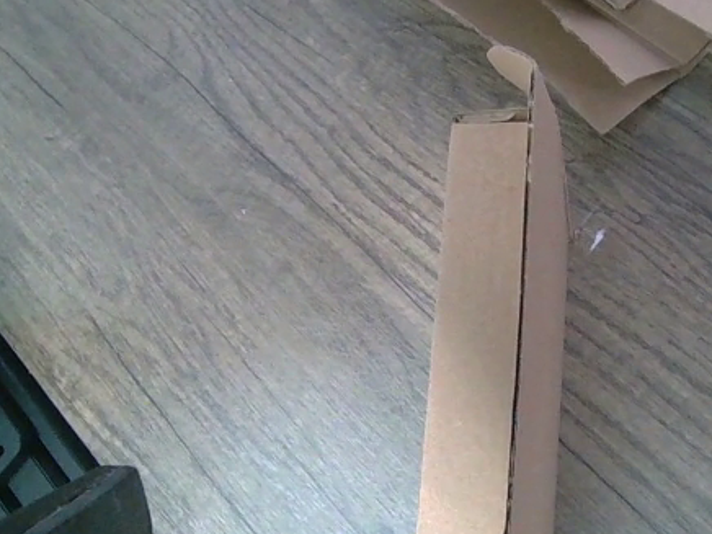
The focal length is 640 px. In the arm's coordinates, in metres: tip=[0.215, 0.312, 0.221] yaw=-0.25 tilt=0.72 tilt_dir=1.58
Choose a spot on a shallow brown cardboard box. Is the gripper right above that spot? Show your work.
Shallow brown cardboard box: at (493, 389)
Going straight down, the gripper lands at: (498, 478)
Offset right in the image ≈ -0.002 m
Offset up in the image ≈ 0.022 m
Image right, in the arm's axes = (cos(yaw), sin(yaw)) = (cos(-0.25), sin(-0.25)) = (0.969, -0.247)
Image up, in the arm's axes = (-sin(yaw), cos(yaw)) = (0.247, 0.969)
Move = offset right × image right + offset up × image up = -0.002 × (0.969, -0.247) + 0.022 × (0.247, 0.969) = (0.003, 0.022) m
Goal = tip + move = (0.215, 0.312) + (0.003, 0.022) = (0.218, 0.334) m
Length of the move = √(0.003² + 0.022²) = 0.022 m
Lined up (within 0.02 m)? 0.022 ≥ 0.02, so no
